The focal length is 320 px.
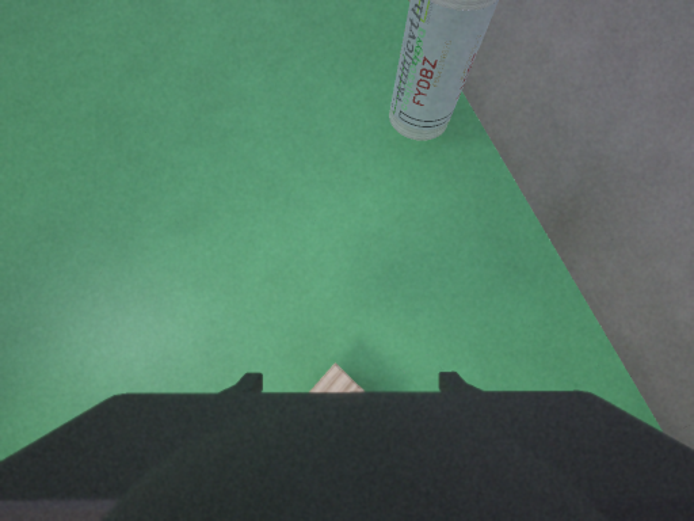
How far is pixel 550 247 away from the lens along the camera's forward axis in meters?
0.30

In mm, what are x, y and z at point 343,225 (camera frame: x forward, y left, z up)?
(306, 3, 33)

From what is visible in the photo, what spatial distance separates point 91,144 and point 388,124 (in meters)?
0.32

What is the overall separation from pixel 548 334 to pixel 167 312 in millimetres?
322

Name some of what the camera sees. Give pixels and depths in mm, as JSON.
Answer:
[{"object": "bottle", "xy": [435, 63], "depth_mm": 271}]

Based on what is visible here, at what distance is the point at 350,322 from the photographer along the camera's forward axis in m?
0.27

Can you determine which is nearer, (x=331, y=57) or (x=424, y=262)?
(x=424, y=262)

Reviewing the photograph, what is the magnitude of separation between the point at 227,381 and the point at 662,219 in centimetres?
59.9

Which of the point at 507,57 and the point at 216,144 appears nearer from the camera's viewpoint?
the point at 216,144

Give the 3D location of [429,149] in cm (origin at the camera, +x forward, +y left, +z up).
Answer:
(34.6, -8.9, 11.9)

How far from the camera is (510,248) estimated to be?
0.991ft

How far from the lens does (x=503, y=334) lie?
10.64 inches

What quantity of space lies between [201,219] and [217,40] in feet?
0.86

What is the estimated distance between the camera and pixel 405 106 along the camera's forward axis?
0.32 m

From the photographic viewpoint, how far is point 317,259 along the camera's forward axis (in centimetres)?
29.2

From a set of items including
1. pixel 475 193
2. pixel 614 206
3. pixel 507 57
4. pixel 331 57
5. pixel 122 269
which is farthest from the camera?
pixel 507 57

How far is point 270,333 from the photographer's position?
265 mm

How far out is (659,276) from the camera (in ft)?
1.57
